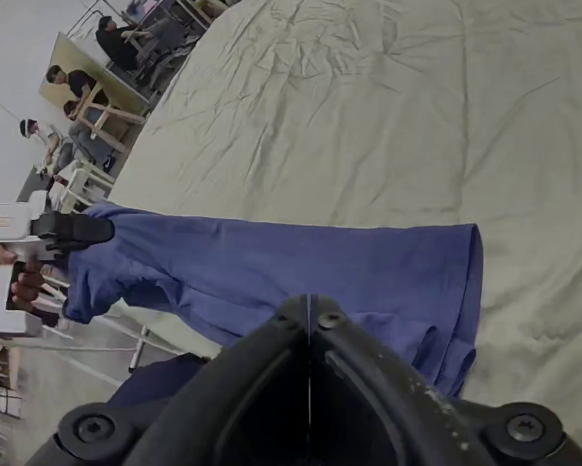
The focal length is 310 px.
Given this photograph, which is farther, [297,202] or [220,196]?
[220,196]

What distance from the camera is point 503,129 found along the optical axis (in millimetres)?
225

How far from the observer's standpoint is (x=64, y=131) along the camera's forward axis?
11.290ft

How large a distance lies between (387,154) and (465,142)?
0.270ft

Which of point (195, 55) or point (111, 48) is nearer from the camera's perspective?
point (195, 55)

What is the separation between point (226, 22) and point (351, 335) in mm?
1224

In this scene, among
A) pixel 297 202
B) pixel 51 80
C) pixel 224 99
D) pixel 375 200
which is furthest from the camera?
pixel 51 80

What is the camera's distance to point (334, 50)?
0.436 metres

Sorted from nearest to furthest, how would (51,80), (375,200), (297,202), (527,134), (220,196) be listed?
(527,134) < (375,200) < (297,202) < (220,196) < (51,80)

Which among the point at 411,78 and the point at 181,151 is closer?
the point at 411,78

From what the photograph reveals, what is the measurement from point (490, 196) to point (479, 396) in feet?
0.516

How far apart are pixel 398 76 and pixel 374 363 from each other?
35.5 centimetres

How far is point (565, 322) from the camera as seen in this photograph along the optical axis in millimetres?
153

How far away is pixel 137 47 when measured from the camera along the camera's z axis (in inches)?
119.15

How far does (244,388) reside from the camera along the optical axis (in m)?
0.070

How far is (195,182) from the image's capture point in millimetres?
549

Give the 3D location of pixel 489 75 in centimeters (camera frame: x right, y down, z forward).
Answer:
(20.7, -15.4, 24.6)

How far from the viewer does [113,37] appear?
2821 mm

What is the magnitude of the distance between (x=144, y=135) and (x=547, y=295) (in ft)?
3.556

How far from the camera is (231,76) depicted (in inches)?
25.99

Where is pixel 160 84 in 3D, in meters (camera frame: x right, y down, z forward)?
(-1.660, -1.748, 3.319)

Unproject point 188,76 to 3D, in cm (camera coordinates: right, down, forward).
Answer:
(-35.6, -50.8, 91.0)

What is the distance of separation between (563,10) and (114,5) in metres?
5.462
